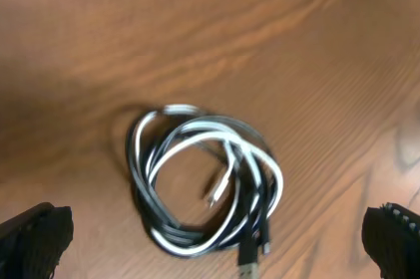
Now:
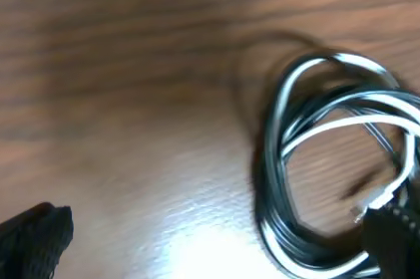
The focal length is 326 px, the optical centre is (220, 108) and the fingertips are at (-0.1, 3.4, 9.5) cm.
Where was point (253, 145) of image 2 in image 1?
[128, 183]
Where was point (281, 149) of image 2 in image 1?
[147, 179]
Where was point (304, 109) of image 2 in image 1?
[153, 146]
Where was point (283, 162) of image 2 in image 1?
[152, 187]
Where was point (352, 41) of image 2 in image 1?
[173, 97]
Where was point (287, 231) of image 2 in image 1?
[171, 229]
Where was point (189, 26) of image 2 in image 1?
[59, 118]
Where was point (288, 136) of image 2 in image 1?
[149, 168]
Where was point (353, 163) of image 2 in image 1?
[199, 173]
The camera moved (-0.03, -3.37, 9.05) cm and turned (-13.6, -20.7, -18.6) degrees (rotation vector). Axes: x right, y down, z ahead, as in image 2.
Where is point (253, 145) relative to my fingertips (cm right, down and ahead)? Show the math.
In image 1: (128, 183)
Lens distortion: small
With the camera's turn undone = (128, 183) rotated by (13.6, 20.7, 18.6) degrees = (242, 91)
Shift in y = 91 − 145 = -54 px
Pixels from centre = 91 − 108 = -17 px
Depth = (focal length × move down − pixels from centre × move ahead) / shift = (326 × (-3.37) − (-17) × 9.05) / (-54) = (-1098.62 − (-153.85)) / (-54) = -944.77 / (-54) = 17.5 cm
Right of the camera = (x − centre x) × depth / focal length = (253 − 220) × 17.5 / 326 = 1.8 cm
Down from the camera = (y − centre y) × depth / focal length = (145 − 108) × 17.5 / 326 = 2.0 cm
Offset = (right, down, depth) − fingertips = (1.8, 2.0, 17.5) − (-0.1, 3.4, 9.5) = (1.9, -1.4, 8.0) cm
Would the fingertips close on that exact spot? no
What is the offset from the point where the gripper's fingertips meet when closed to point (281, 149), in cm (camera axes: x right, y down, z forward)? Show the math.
In image 1: (147, 179)
Lens distortion: small
With the camera's turn undone = (147, 179) rotated by (13.6, 20.7, 18.6) degrees = (259, 93)
Shift in y = 93 − 149 = -56 px
Pixels from centre = 93 − 108 = -15 px
Depth = (focal length × move down − pixels from centre × move ahead) / shift = (326 × (-3.37) − (-15) × 9.05) / (-56) = (-1098.62 − (-135.75)) / (-56) = -962.87 / (-56) = 17.2 cm
Right of the camera = (x − centre x) × depth / focal length = (281 − 220) × 17.2 / 326 = 3.2 cm
Down from the camera = (y − centre y) × depth / focal length = (149 − 108) × 17.2 / 326 = 2.2 cm
Offset = (right, down, depth) − fingertips = (3.2, 2.2, 17.2) − (-0.1, 3.4, 9.5) = (3.3, -1.2, 7.7) cm
Would the fingertips close on that exact spot? no
